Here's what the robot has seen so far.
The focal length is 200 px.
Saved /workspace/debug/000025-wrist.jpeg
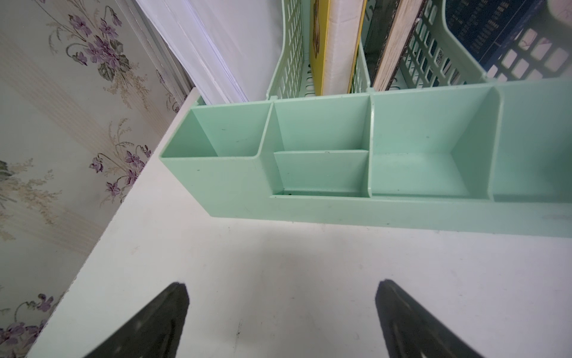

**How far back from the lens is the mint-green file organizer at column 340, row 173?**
6.9 in

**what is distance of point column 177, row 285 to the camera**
3.5 in

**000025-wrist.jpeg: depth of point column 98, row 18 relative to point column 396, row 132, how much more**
4.8 in

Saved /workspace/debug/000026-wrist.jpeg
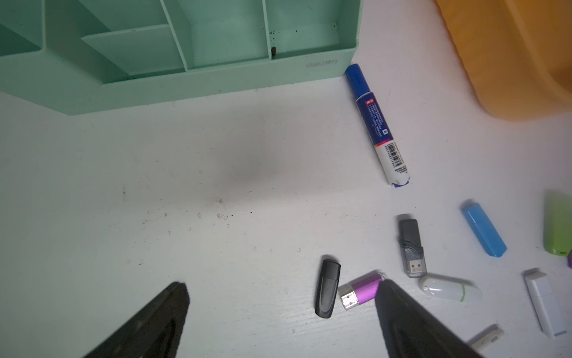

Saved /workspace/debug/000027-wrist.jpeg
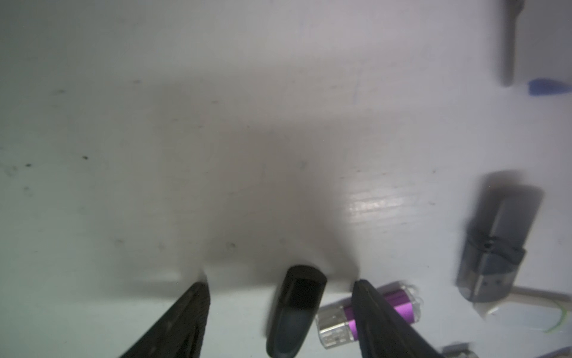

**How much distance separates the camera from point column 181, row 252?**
3.3 in

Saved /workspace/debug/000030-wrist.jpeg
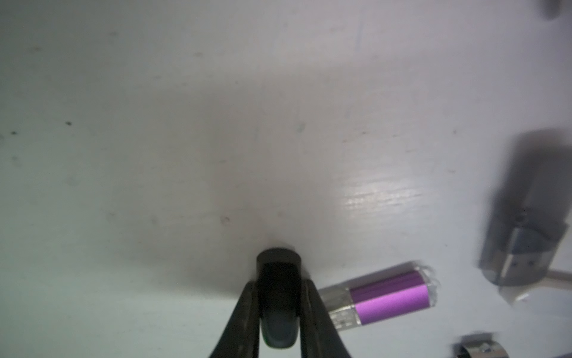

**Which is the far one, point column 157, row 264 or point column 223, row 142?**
point column 157, row 264

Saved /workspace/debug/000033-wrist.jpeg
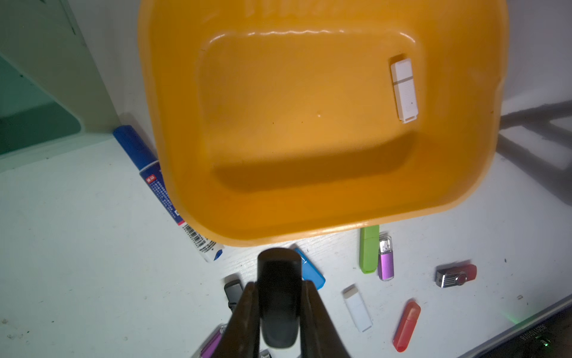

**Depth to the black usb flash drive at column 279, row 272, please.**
3.2 in

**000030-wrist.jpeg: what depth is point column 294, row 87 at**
2.3 in

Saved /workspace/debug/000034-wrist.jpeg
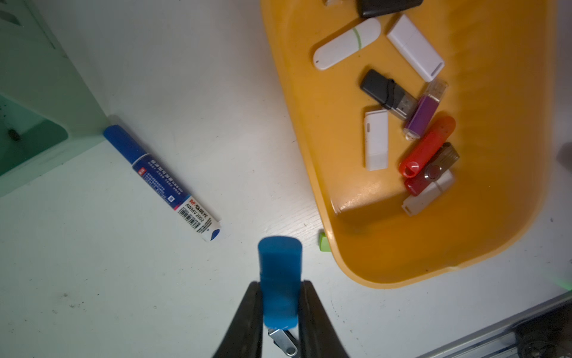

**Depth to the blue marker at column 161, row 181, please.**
7.1 in

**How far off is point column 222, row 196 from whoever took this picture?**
8.1 in

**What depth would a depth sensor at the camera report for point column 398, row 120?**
7.2 in

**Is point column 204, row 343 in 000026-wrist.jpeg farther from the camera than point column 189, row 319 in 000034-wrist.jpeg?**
no

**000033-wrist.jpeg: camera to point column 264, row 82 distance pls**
6.8 in

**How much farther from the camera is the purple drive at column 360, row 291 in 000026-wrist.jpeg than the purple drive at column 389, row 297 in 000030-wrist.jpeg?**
4.7 in

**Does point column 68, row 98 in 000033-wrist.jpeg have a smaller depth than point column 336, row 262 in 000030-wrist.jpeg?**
no

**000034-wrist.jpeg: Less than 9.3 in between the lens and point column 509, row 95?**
yes

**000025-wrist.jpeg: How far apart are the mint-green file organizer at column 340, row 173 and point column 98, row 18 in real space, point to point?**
16.0 in

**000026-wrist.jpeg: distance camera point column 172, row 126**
8.8 in

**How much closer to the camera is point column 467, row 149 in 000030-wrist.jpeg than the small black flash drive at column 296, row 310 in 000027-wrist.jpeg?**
1.0 in

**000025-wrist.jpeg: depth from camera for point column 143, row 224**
9.2 in

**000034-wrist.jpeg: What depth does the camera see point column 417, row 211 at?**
8.2 in

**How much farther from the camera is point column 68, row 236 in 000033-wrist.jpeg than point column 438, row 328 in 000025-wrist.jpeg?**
4.3 in

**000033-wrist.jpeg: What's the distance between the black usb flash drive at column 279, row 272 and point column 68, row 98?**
6.1 in

